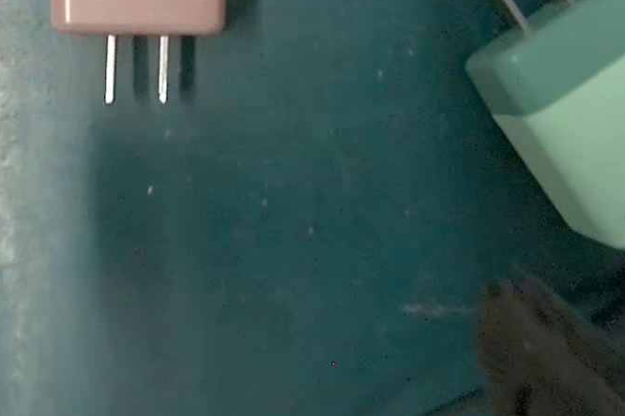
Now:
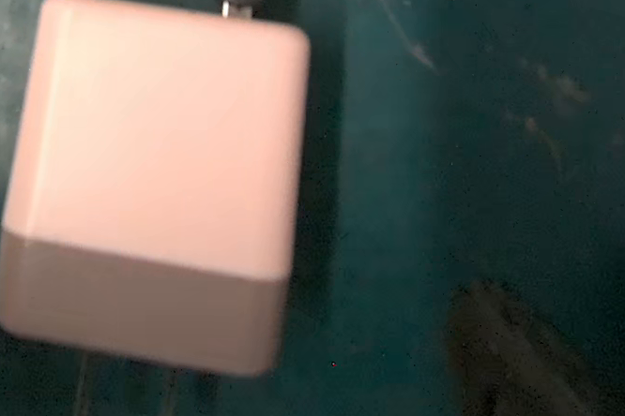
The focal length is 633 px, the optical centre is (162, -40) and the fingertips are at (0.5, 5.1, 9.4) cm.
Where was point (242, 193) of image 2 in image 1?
out of view
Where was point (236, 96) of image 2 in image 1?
out of view
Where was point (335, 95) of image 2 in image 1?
out of view
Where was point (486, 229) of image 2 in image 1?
out of view
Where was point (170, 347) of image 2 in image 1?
[160, 14]
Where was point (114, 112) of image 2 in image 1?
out of view
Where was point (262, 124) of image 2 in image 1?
out of view
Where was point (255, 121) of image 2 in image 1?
out of view
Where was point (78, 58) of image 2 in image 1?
out of view
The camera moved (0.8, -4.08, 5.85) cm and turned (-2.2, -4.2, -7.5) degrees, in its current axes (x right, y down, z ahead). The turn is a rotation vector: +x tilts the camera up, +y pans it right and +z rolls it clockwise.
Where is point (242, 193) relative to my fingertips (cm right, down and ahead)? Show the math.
Match in image 1: out of view, so can't triangulate
Depth ≈ 8.7 cm
Right of the camera ≈ 1.1 cm
Down from the camera ≈ 3.0 cm
From the fingertips = (right, down, depth) - fingertips = (1.1, 3.0, 8.7) - (0.5, 5.1, 9.4) = (0.6, -2.1, -0.7) cm
Between the fingers? no
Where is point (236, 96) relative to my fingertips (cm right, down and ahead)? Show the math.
Match in image 1: out of view, so can't triangulate
Depth ≈ 8.9 cm
Right of the camera = (x - centre x) · depth / focal length = (236 - 162) · 8.9 / 633 = 1.0 cm
Down from the camera = (y - centre y) · depth / focal length = (96 - (-40)) · 8.9 / 633 = 1.9 cm
From the fingertips = (right, down, depth) - fingertips = (1.0, 1.9, 8.9) - (0.5, 5.1, 9.4) = (0.5, -3.2, -0.5) cm
Between the fingers? no
